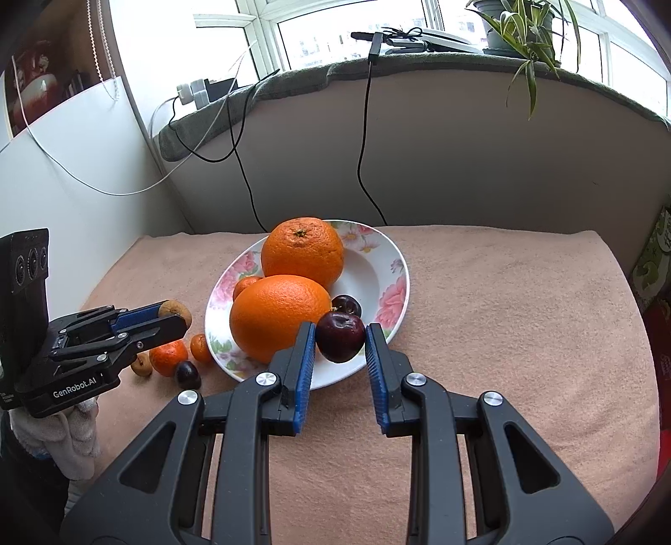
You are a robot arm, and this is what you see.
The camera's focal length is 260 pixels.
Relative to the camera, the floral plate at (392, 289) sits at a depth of 19.1 centimetres.
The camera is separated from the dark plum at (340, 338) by 11.1 centimetres.
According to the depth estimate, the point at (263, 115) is 35.1 centimetres from the camera.
